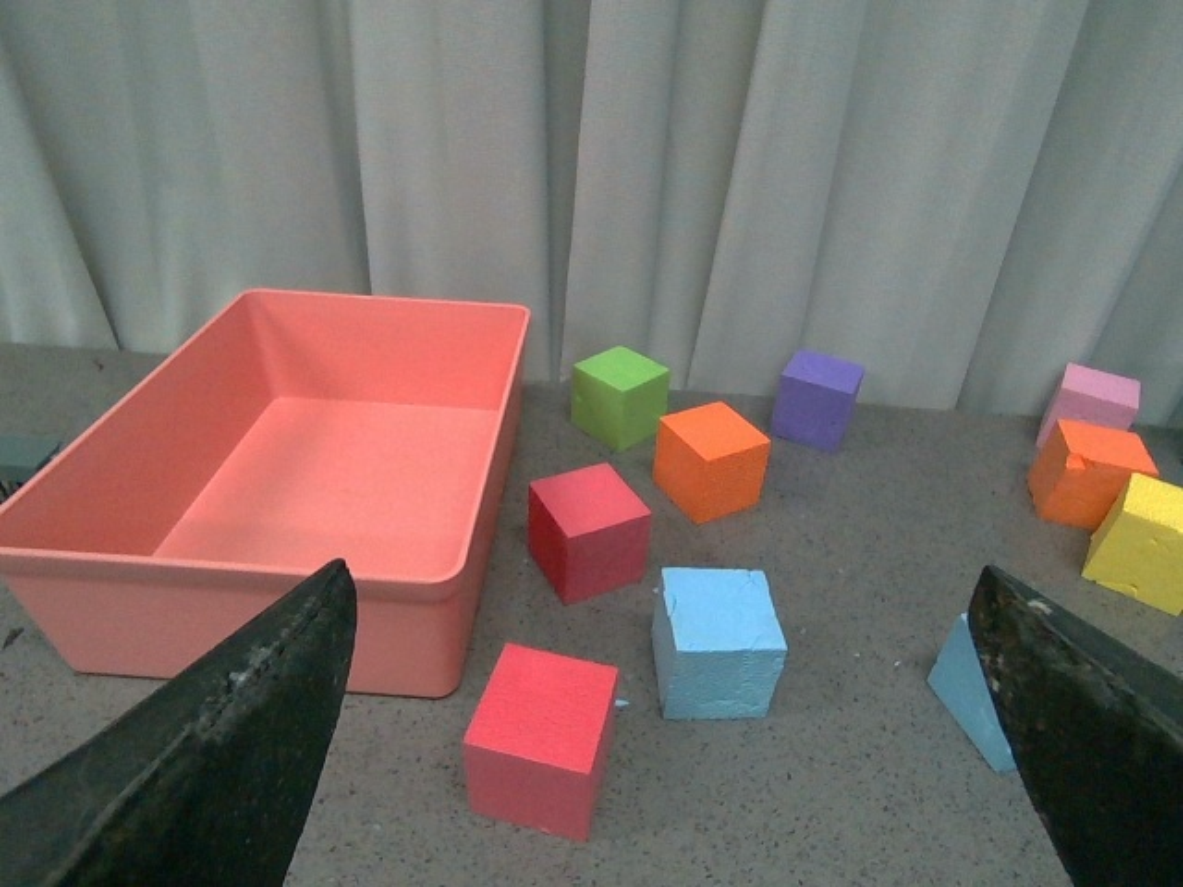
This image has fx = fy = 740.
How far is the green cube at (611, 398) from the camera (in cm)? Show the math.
Real span ≈ 8.3 cm
Endpoints: (572, 398), (666, 398)
Apparent span = 666 − 572 = 94 px
Depth = focal length × real span ÷ apparent span = 740 × 8.3 ÷ 94 = 65.3 cm
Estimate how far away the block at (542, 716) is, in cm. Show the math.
Real span ≈ 8.2 cm
Endpoints: (518, 824), (557, 655)
Apparent span = √((557 − 518)² + (824 − 655)²) = 173 px
Depth = focal length × real span ÷ apparent span = 740 × 8.2 ÷ 173 = 35.1 cm
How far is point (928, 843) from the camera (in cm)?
36.3
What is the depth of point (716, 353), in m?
0.707
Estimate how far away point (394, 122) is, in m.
0.609
